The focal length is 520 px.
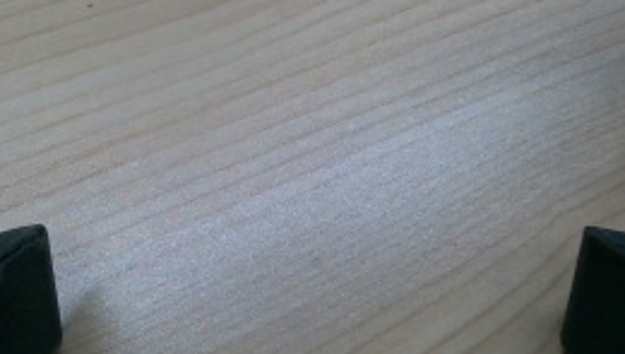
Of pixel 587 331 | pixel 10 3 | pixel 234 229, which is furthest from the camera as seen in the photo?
pixel 10 3

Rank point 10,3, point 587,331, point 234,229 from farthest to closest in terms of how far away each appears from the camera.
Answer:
point 10,3 > point 234,229 > point 587,331

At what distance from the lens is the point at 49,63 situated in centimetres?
12.1

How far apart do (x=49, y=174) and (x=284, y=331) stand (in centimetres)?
6.0

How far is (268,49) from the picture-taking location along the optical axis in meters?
0.130

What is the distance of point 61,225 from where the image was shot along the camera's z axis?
3.99 inches

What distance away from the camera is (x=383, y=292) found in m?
0.101

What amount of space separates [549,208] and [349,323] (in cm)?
5.0

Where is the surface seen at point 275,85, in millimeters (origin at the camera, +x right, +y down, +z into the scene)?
(-9, -21, 124)

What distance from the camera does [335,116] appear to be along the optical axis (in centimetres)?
12.1

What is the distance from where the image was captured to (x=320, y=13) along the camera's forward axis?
5.41 inches

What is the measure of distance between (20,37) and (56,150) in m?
0.036

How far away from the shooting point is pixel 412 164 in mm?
117

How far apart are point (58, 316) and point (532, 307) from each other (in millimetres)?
88

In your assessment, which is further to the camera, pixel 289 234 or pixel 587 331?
pixel 289 234

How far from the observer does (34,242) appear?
0.243ft

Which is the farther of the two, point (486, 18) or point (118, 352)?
point (486, 18)

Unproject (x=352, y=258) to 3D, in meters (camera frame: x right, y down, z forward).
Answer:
(0.008, 0.016, 0.104)

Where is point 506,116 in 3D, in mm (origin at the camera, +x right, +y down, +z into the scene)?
(44, -13, 125)

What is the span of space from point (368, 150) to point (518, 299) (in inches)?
1.67

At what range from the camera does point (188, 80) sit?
0.402 ft

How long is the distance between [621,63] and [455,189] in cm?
5.8

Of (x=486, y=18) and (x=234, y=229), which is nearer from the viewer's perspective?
(x=234, y=229)
